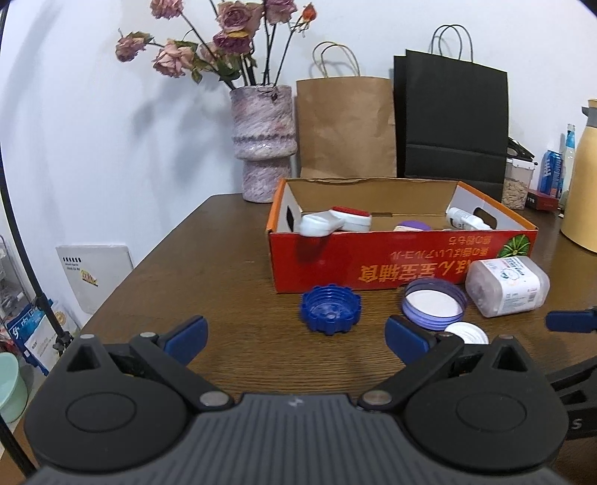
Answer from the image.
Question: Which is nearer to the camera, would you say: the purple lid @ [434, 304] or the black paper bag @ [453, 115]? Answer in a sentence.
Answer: Of the purple lid @ [434, 304] and the black paper bag @ [453, 115], the one in front from the camera's view is the purple lid.

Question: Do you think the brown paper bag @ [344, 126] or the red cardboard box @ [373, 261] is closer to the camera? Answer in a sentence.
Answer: In the comparison between the brown paper bag @ [344, 126] and the red cardboard box @ [373, 261], the closer to the camera is the red cardboard box.

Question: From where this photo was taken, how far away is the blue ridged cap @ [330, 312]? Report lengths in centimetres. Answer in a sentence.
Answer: Along the camera's viewing axis, the blue ridged cap @ [330, 312] is 24.0 centimetres out.

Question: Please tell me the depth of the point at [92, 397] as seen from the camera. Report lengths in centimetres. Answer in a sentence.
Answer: The point at [92, 397] lies at roughly 4.7 centimetres from the camera.

